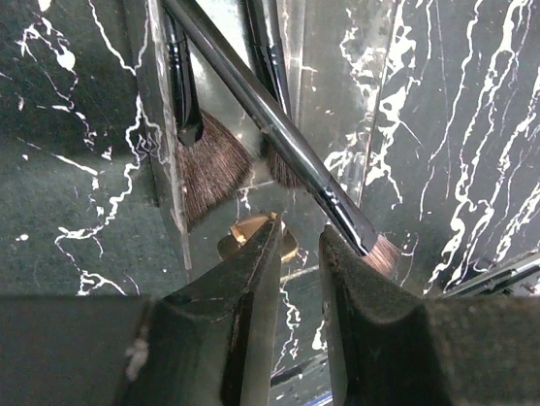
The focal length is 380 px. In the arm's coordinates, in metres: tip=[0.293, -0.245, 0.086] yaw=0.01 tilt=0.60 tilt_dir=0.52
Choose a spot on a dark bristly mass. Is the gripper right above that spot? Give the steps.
Dark bristly mass: at (216, 164)
Where the gripper would land: (235, 157)
Offset right in the image ≈ -0.010 m
Offset up in the image ≈ -0.001 m
Image right, in the arm's axes = (cos(yaw), sin(yaw)) = (cos(0.01), sin(0.01)) = (1.000, 0.010)
Image up, in the arm's axes = (-sin(yaw), cos(yaw)) = (-0.010, 1.000)
Move = offset right · image right + offset up · image up = -0.010 · (1.000, 0.010) + (-0.001) · (-0.010, 1.000) = (-0.010, -0.001) m
New position = tip + move = (0.293, -0.245) + (-0.010, -0.001) = (0.283, -0.246) m
Length of the move = √((-0.010)² + (-0.001)²) = 0.010 m
Lined up (within 0.02 m)? 0.010 < 0.02, so yes
